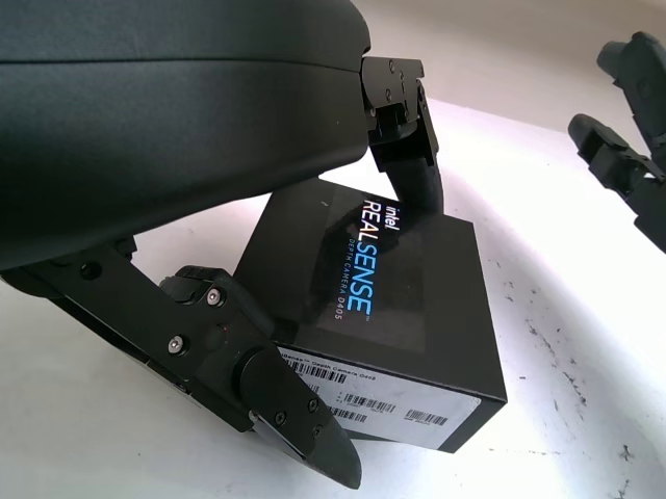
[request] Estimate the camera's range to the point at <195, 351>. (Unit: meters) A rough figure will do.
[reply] 0.08 meters
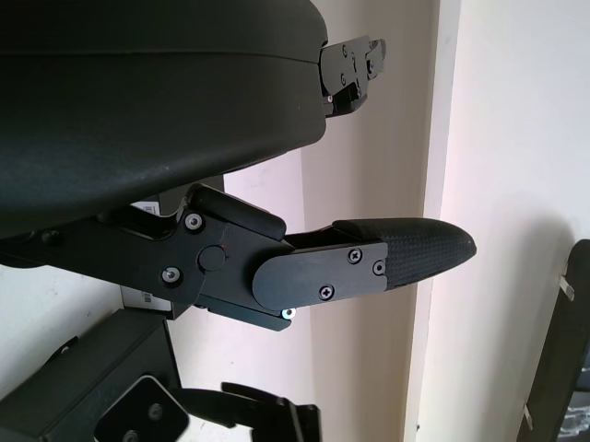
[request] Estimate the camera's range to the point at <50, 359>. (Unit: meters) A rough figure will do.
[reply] 0.19 meters
